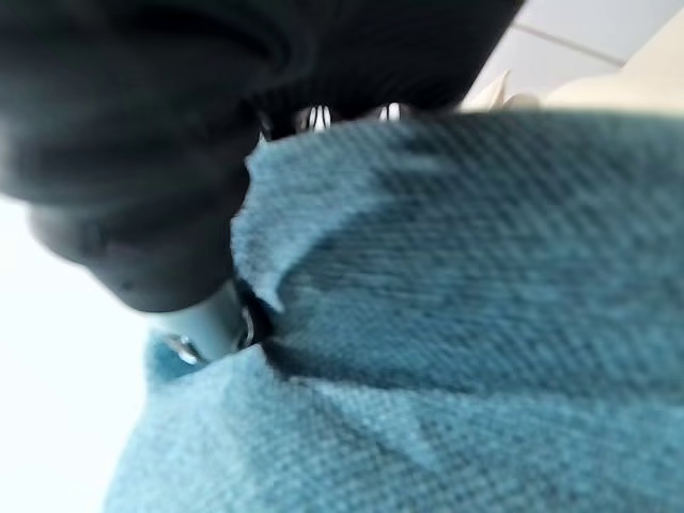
By my estimate, the point at (x=368, y=27) is 5.4 cm from the camera.
As the crow flies, the point at (x=188, y=475) to the point at (x=535, y=140) is 11.4 cm.
The distance from the camera to the point at (x=123, y=291) is 7.3 cm.
A string stretched from the point at (x=618, y=416) to the point at (x=368, y=27) would measure 8.3 cm.
The point at (x=123, y=291) lies at a distance from the point at (x=420, y=45) of about 7.5 cm.
The point at (x=420, y=45) lies at roughly 5.8 cm from the camera.
